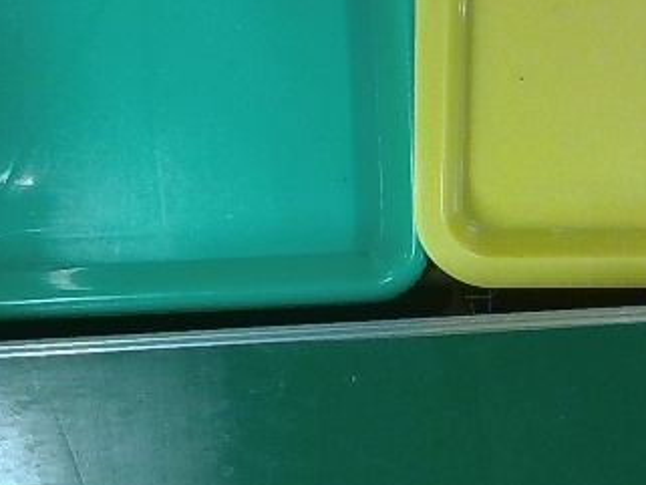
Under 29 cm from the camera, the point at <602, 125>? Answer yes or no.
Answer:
No.
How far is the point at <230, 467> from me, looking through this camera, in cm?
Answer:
39.7 cm.
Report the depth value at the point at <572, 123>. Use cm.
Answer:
43.6 cm.
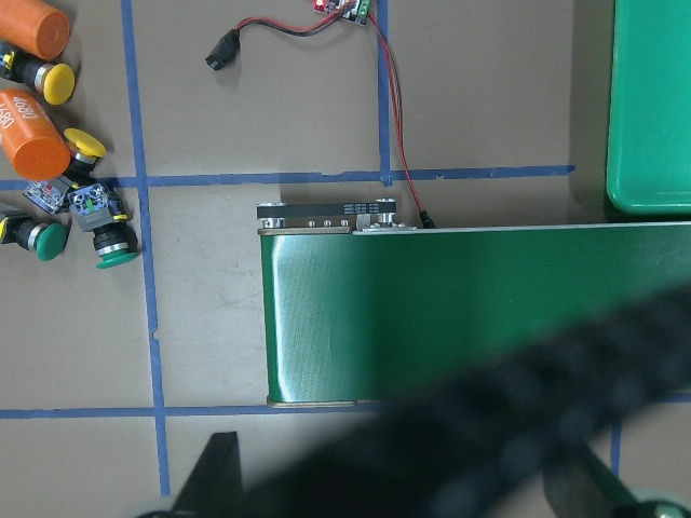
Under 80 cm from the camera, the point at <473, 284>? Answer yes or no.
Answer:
Yes.
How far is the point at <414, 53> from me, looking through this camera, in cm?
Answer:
47.5 cm.
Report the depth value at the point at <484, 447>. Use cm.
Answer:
19.7 cm.
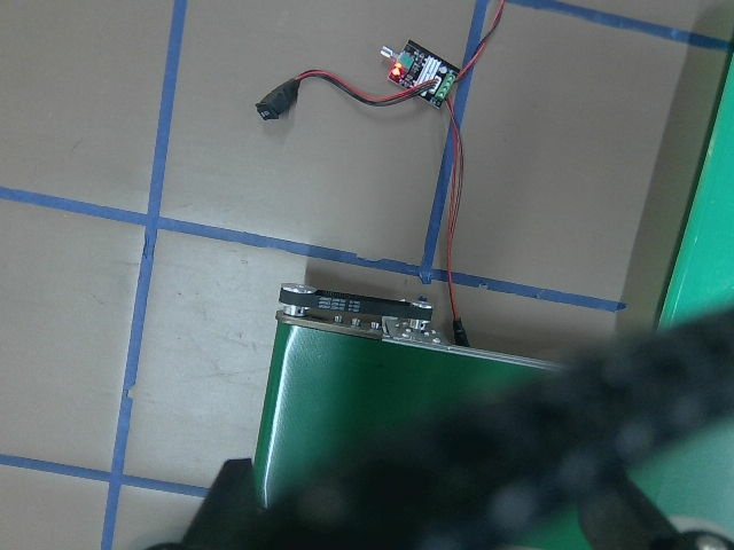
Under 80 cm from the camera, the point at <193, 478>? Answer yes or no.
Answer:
Yes.
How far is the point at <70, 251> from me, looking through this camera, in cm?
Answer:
45.4 cm.
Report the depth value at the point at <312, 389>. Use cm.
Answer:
40.4 cm.
